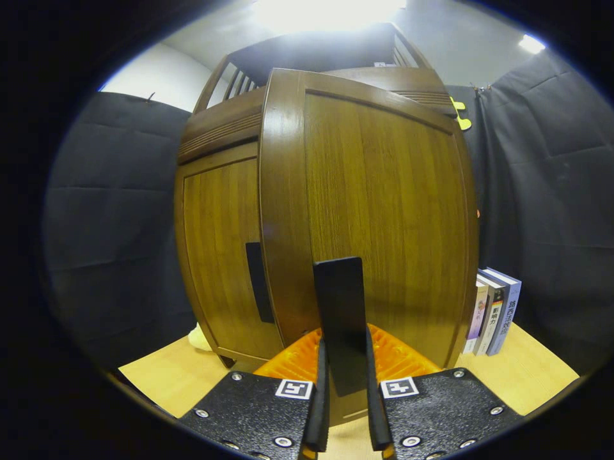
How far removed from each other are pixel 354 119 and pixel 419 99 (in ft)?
0.617

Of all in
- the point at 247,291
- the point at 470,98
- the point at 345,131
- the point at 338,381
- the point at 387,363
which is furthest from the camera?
the point at 470,98

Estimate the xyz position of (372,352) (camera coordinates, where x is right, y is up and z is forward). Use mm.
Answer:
(34, -81, 95)

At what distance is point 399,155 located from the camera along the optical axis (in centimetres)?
19.0

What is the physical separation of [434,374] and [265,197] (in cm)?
15.6

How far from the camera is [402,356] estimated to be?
0.269ft

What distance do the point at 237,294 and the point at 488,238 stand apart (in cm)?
105.5

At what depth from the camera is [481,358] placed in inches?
11.53

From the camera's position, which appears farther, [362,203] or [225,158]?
[225,158]

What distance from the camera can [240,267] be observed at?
0.343 m

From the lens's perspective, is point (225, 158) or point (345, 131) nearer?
point (345, 131)

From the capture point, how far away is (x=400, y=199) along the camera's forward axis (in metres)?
0.192

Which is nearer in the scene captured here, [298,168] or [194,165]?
[298,168]

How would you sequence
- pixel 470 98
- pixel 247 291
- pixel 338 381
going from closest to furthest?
pixel 338 381
pixel 247 291
pixel 470 98

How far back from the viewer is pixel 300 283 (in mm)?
148

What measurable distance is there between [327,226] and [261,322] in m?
0.281

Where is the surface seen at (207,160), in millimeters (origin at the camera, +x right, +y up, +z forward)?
(-208, 157, 360)

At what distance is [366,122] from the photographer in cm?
17.8

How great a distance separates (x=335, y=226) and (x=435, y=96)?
31.7 centimetres

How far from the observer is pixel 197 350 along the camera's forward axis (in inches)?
20.86

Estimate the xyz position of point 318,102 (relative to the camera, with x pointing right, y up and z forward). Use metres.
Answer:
(0.004, 0.140, 0.163)

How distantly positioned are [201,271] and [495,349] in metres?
0.761

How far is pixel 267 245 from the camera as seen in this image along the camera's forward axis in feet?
0.478
